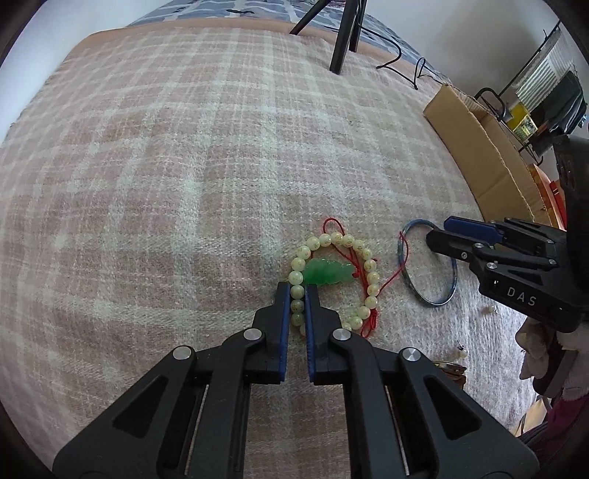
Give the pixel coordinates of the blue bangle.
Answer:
(429, 273)

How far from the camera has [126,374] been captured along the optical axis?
0.249ft

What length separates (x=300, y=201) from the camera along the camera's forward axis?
14.2 cm

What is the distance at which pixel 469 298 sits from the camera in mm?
152

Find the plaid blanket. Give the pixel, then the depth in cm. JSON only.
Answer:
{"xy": [166, 177], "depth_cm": 12.3}

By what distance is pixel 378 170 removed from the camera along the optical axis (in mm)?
174

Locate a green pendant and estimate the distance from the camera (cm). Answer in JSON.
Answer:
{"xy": [330, 272], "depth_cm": 12.1}

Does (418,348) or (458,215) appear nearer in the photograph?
(418,348)

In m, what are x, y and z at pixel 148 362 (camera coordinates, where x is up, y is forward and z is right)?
(-0.066, 0.083, -0.075)

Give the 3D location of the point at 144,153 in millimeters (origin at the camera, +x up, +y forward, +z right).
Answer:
(55, 125, -104)

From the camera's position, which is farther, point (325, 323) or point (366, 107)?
point (366, 107)

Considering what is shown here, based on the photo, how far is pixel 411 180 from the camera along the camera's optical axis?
0.596 feet

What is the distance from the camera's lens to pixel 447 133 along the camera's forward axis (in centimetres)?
22.7

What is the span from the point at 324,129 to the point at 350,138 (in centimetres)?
2.4

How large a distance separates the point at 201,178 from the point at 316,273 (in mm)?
89

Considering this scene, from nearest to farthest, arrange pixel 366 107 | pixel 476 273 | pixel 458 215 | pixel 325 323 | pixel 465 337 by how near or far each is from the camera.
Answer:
1. pixel 325 323
2. pixel 476 273
3. pixel 465 337
4. pixel 458 215
5. pixel 366 107

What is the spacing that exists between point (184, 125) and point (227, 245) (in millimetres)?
101

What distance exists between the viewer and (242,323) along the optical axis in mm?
106

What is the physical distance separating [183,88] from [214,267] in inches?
6.59

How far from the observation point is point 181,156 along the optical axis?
0.433 ft
